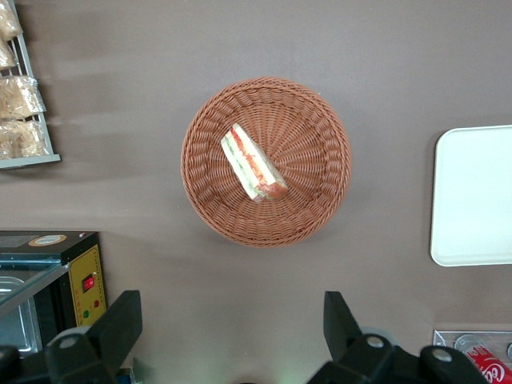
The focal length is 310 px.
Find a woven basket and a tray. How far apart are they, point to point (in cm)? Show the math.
Woven basket: at (290, 122), depth ≈ 55.4 cm
Tray: at (472, 212), depth ≈ 58.7 cm
Offset in the image plane ≈ 38.6 cm
Depth offset = 58.7 - 55.4 = 3.3 cm
Distance = √(offset in the image plane² + depth offset²) = √(38.6² + 3.3²) = 38.7 cm
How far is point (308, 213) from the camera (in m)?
0.573
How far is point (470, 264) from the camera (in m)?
0.604
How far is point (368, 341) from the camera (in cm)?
10.4
